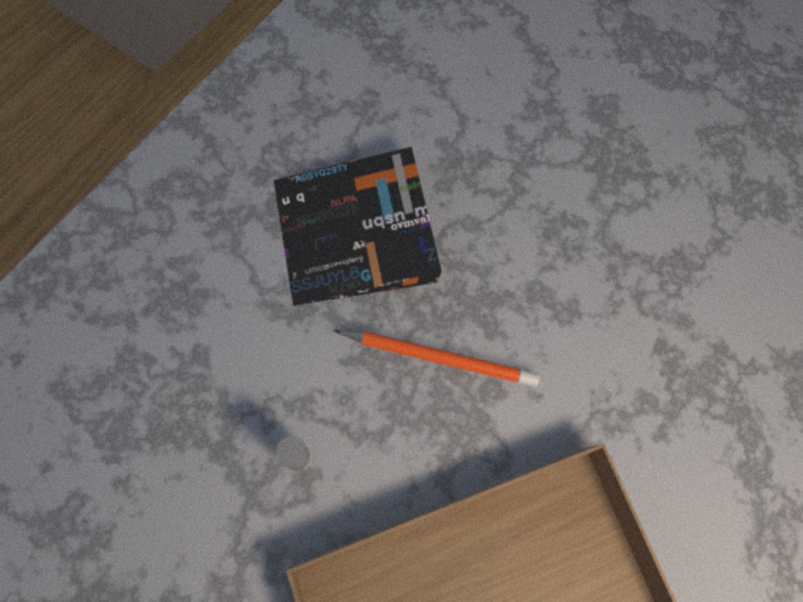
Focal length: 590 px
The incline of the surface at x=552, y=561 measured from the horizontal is 0 deg.
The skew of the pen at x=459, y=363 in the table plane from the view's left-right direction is 13 deg.
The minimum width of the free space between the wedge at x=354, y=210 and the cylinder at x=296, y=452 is 3.5 in.
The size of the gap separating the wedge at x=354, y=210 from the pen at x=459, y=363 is 0.9 in.
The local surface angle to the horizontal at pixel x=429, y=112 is 0 deg.
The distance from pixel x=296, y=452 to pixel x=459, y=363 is 4.7 in.
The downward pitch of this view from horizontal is 70 deg.
